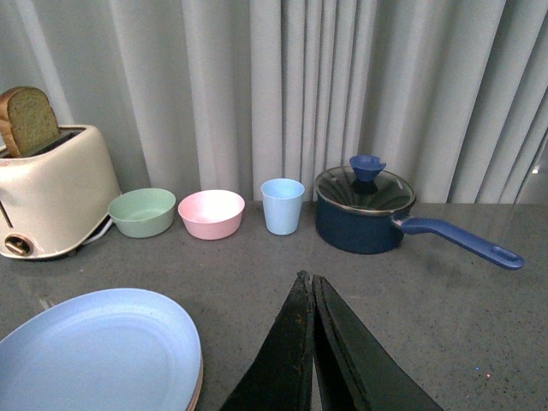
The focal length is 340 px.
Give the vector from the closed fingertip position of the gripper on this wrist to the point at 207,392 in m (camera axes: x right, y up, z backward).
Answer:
(-0.078, -0.170, -0.256)

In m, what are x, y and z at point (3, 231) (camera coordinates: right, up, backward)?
(-0.394, -0.032, -0.493)

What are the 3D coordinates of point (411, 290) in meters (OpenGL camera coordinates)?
(0.197, -0.116, -0.487)

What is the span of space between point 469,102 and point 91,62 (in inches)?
26.52

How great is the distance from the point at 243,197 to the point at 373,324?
0.402 meters

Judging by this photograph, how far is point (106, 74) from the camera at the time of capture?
620mm

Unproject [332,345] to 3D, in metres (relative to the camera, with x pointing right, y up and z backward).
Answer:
(0.012, -0.028, -0.071)

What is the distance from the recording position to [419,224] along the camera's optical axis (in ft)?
1.596

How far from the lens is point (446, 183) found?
69.2 cm

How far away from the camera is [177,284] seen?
0.496 metres

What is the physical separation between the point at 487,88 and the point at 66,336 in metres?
0.744

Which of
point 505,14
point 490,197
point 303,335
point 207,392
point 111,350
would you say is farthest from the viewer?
point 490,197

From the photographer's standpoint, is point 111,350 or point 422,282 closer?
point 111,350

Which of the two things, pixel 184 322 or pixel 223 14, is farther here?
pixel 223 14

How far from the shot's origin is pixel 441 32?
1.857ft

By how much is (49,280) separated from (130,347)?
21.3cm

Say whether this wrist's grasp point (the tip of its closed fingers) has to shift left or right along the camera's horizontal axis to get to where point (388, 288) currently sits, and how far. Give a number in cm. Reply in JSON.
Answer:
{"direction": "right", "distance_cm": 15.7}

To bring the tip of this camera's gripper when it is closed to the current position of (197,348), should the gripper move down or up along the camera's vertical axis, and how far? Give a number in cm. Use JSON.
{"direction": "down", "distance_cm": 12.3}

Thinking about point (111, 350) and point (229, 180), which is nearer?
point (111, 350)

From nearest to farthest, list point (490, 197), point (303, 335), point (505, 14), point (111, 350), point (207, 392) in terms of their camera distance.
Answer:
point (303, 335) < point (207, 392) < point (111, 350) < point (505, 14) < point (490, 197)

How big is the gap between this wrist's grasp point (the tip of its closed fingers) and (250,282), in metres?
0.411

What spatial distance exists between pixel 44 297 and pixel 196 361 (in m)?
0.275

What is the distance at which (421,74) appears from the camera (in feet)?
1.922

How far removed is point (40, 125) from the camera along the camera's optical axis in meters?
0.554

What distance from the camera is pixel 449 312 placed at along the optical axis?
452 millimetres

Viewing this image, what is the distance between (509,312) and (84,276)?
1.986ft

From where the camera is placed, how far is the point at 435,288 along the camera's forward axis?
49.1 centimetres
